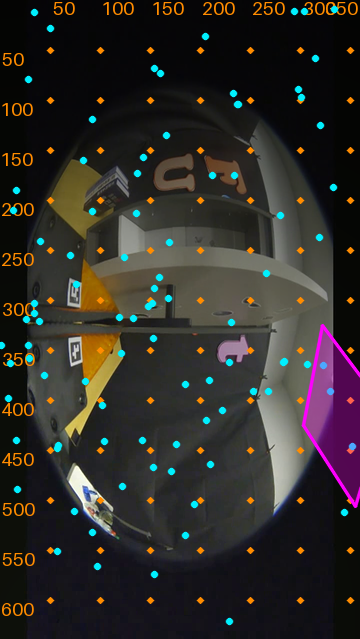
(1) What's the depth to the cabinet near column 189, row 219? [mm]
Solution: 578
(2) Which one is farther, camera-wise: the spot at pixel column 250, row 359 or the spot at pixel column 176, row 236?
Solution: spot at pixel column 250, row 359
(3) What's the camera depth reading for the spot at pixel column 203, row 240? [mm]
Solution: 681
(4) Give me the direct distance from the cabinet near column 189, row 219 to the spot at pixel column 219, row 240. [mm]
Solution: 198
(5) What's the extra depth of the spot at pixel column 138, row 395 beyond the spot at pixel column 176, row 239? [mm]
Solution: 532
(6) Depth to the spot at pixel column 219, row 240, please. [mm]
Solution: 673
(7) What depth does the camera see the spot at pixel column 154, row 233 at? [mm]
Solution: 689
